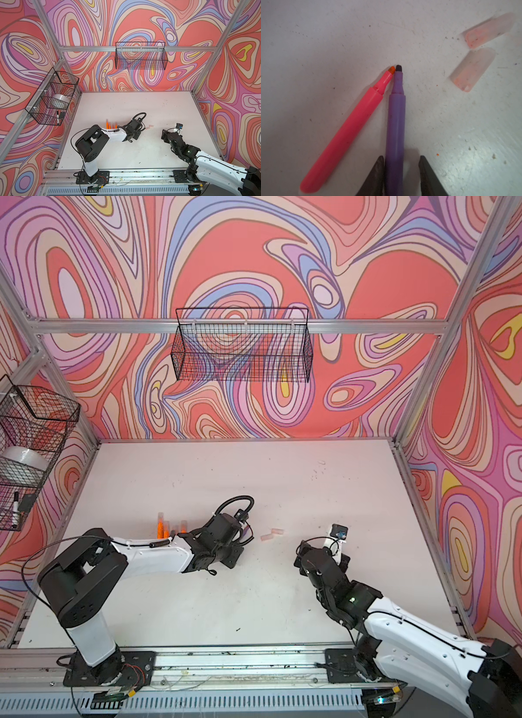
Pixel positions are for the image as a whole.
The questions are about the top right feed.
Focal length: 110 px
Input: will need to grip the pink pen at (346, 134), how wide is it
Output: Roughly 1.5cm.
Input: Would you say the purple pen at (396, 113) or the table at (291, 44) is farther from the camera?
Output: The table.
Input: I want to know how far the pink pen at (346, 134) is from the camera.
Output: Roughly 9.4cm.
